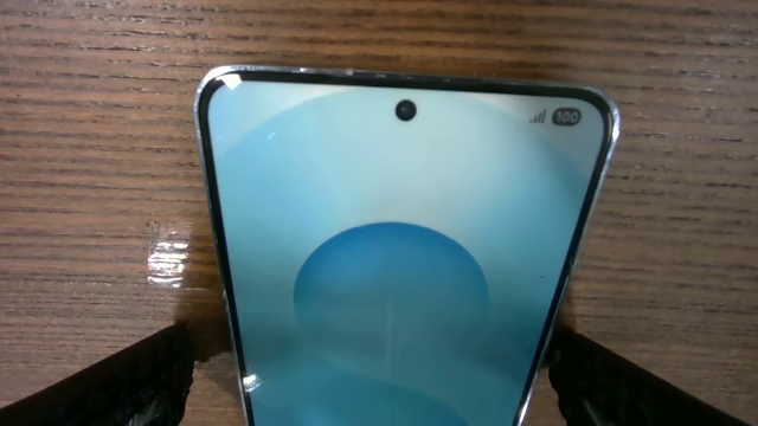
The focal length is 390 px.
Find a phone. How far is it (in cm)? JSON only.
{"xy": [404, 185], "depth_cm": 7.1}
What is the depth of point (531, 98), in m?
0.065
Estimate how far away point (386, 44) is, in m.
0.067
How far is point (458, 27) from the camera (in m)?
0.066
